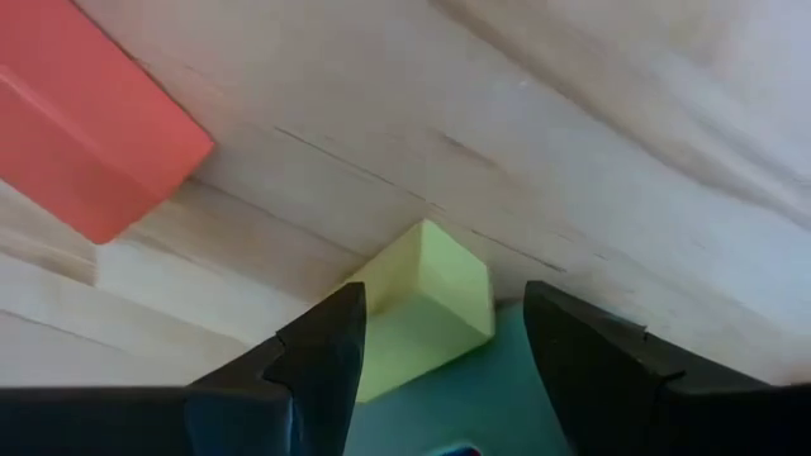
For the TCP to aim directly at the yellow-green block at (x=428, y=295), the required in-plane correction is 0.6 cm left and 0.2 cm up.
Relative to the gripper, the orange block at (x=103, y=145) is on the left.
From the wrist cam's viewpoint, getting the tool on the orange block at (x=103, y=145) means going up.
